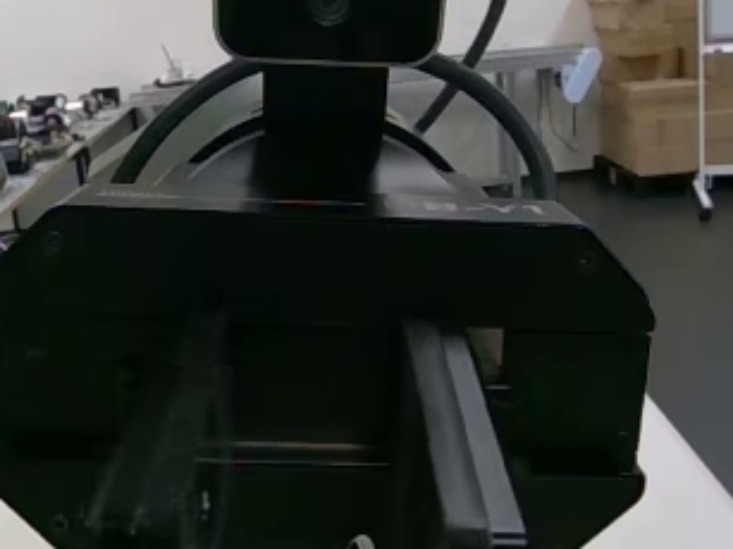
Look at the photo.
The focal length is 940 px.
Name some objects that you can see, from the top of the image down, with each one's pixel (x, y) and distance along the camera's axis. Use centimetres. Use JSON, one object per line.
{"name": "brown cardboard box", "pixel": [686, 32], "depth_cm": 467.6}
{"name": "brown cardboard box", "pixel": [641, 41], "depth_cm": 475.5}
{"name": "brown cardboard box", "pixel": [662, 65], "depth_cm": 476.4}
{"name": "brown cardboard box", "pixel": [657, 96], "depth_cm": 452.0}

